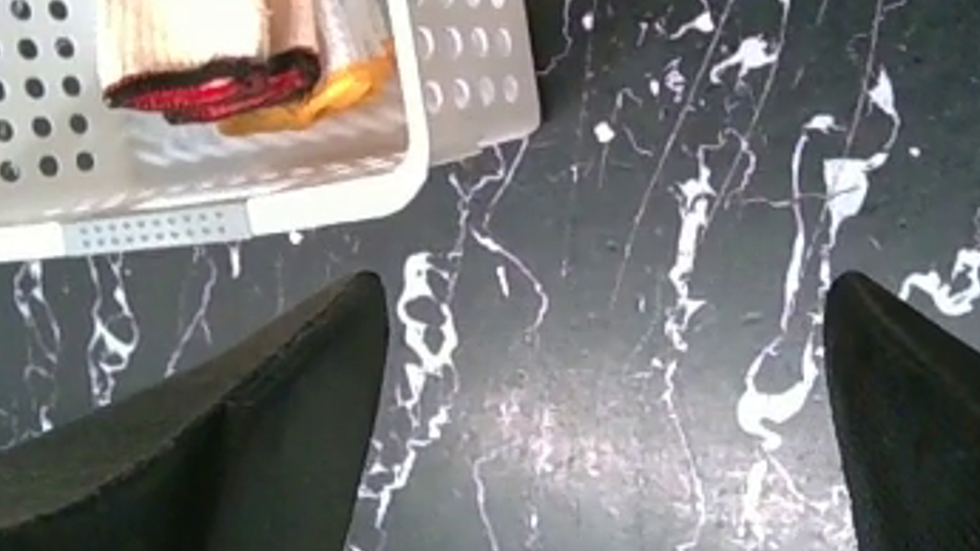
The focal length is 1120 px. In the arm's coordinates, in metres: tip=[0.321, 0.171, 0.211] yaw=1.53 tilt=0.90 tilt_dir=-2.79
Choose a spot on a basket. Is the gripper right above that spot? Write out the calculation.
Basket: pixel (32, 171)
Where the gripper would land: (905, 191)
Gap right in the image ≈ -0.307 m
Gap up in the image ≈ -0.002 m
Image right, in the arm's axes = (cos(yaw), sin(yaw)) = (cos(1.53), sin(1.53)) = (0.041, 0.999)
Image up, in the arm's axes = (-sin(yaw), cos(yaw)) = (-0.999, 0.041)
Move = gap right * image right + gap up * image up = -0.307 * (0.041, 0.999) + (-0.002) * (-0.999, 0.041) = (-0.011, -0.307) m
New position = tip + move = (0.321, 0.171) + (-0.011, -0.307) = (0.310, -0.136) m
Length of the move = sqrt((-0.011)^2 + (-0.307)^2) = 0.307 m
Lined up (within 0.02 m)? 0.307 >= 0.02, so no
